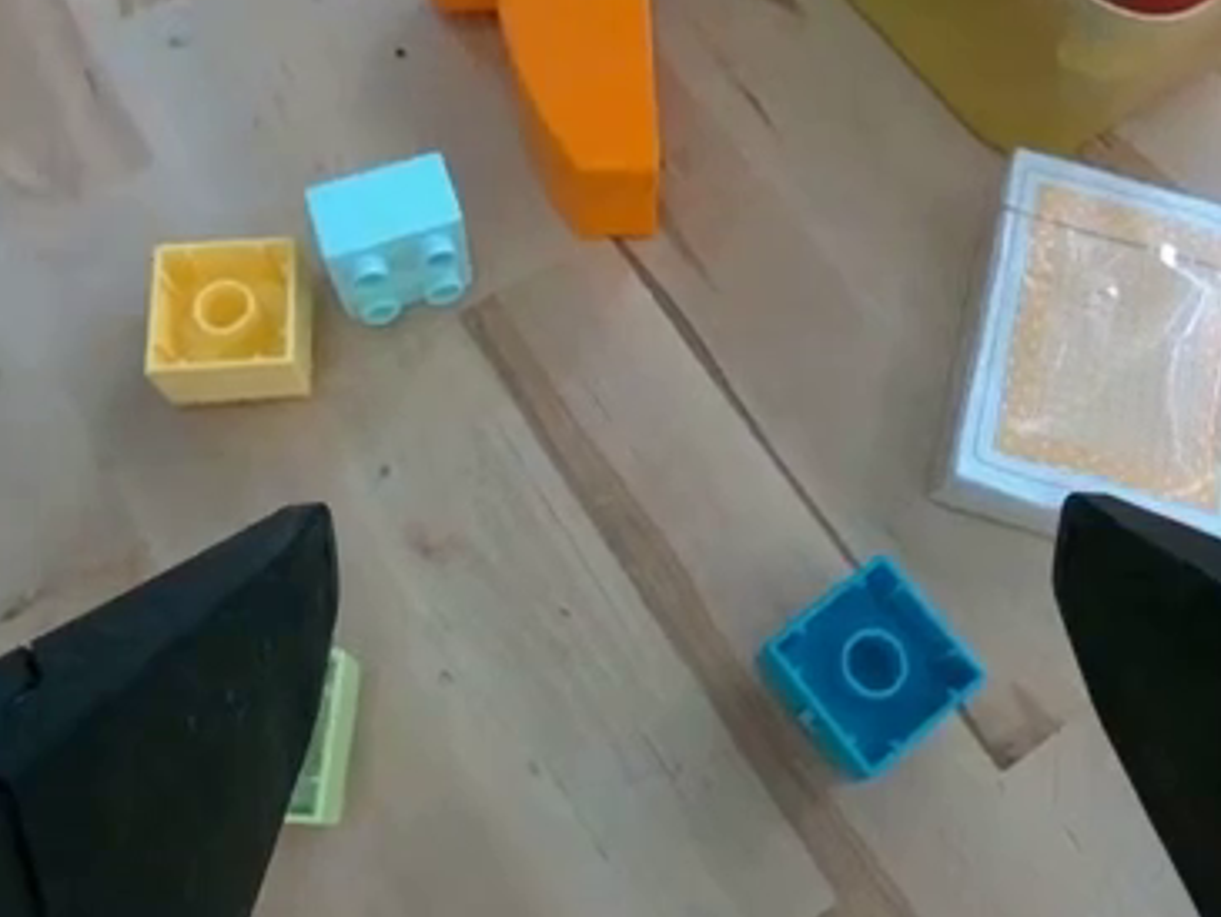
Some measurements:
> Does the pale blue block seen at 393,242 come in narrower than 1 centimetre? Answer in JSON.
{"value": false}
> Looking at this image, is the yellow block seen at 229,353 too wide for a gripper whose fingers open to 7 centimetres? Answer in JSON.
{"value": false}
> To get the yellow block seen at 229,353 onto the green block seen at 332,778, is the required image direction down or up? Answer in JSON.
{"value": "down"}
> Given the pale blue block seen at 393,242, is the green block seen at 332,778 down or up from it in the picture? Answer in JSON.
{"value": "down"}
